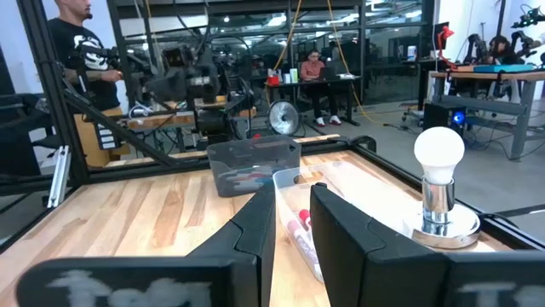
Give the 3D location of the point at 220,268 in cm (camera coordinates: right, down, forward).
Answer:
(-0.6, 1.5, 3.4)

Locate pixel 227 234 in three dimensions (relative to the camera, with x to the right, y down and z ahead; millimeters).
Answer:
(-10, 20, 66)

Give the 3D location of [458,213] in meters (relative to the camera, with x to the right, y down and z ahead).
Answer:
(0.262, 0.087, 0.384)

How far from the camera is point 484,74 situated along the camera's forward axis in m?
2.692

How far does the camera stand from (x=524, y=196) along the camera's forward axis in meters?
2.103

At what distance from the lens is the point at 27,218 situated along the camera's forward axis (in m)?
0.567

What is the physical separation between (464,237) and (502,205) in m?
2.207

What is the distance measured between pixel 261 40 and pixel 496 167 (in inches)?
122.78

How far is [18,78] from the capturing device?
2689mm

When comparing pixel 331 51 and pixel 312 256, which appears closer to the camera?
pixel 312 256

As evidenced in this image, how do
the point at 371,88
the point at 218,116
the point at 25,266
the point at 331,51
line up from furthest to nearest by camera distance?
the point at 371,88 > the point at 331,51 > the point at 218,116 > the point at 25,266

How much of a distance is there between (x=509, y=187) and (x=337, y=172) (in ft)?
8.014

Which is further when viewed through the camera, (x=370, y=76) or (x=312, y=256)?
(x=370, y=76)

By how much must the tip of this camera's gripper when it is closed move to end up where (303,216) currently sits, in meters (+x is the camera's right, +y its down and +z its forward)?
(0.042, 0.088, 0.346)

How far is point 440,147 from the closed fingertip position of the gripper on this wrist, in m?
0.323

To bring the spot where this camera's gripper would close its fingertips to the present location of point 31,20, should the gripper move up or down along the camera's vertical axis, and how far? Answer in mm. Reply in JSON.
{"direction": "up", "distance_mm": 289}

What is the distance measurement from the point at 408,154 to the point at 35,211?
3.002m

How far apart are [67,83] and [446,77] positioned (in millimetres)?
3625

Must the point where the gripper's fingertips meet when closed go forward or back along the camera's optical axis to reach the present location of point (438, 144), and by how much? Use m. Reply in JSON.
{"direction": "forward", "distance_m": 0.248}

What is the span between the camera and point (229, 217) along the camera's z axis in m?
0.493

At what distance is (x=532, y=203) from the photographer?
6.577 ft

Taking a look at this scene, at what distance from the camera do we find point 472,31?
3.419 m

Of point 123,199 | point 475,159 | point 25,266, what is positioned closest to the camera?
point 25,266

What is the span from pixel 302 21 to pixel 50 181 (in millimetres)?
3835

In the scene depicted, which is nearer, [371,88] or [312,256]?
[312,256]

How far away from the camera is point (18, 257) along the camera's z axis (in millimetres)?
423

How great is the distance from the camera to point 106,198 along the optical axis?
24.18 inches
